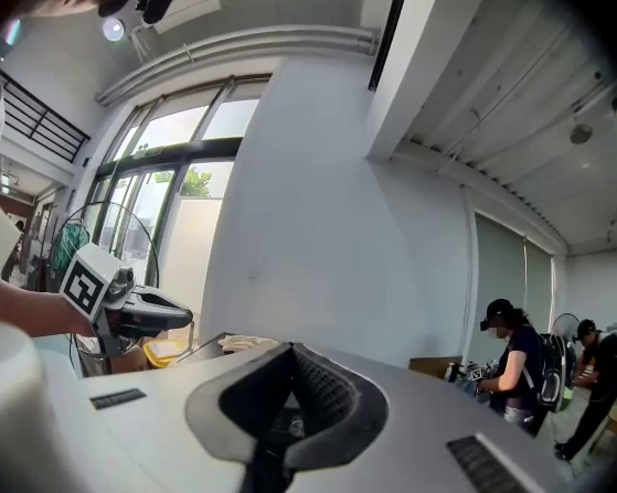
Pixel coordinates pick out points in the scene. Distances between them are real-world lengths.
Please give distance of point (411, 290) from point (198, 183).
232.7 cm.
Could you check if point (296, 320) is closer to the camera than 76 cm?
No.
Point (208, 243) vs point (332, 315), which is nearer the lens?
Point (332, 315).
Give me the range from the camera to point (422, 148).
129.9 cm.
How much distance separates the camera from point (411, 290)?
118.4 cm.
